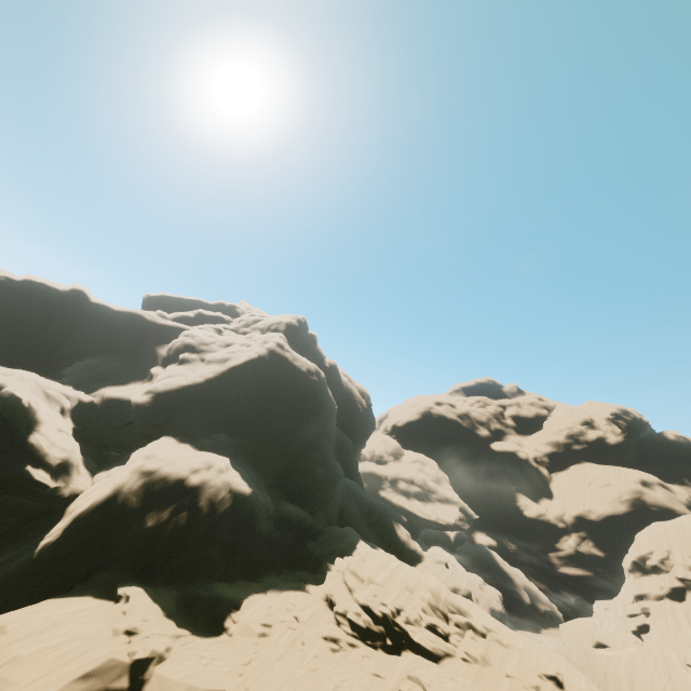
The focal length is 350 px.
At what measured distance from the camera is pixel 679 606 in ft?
169

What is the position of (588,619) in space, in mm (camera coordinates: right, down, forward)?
(38758, 43570, 55000)

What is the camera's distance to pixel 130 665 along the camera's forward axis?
14.4 m

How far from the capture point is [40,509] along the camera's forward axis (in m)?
22.0

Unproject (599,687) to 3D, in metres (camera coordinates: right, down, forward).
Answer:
(30.45, 40.92, 41.38)

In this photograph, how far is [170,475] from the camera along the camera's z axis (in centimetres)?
2383

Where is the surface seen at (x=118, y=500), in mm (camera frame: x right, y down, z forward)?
(-14307, 9754, 21750)

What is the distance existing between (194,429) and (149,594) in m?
15.1

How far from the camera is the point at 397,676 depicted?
52.1 ft

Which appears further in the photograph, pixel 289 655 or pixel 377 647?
pixel 377 647

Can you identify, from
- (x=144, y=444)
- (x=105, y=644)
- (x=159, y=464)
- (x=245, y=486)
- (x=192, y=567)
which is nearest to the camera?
(x=105, y=644)

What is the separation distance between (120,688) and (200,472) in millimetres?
11983

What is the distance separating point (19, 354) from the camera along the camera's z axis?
38531 millimetres

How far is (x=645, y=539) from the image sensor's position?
59.2 meters

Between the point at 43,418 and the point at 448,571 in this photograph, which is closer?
the point at 43,418

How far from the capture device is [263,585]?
23.4 metres

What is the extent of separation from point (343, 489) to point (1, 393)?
115 ft

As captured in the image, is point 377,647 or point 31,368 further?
point 31,368

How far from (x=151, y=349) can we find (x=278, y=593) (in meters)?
31.3

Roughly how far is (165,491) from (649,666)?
6094cm

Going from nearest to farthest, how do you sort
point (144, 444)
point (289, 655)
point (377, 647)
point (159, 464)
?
1. point (289, 655)
2. point (377, 647)
3. point (159, 464)
4. point (144, 444)

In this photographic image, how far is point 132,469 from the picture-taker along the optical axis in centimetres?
2378

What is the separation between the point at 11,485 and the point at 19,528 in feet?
14.4
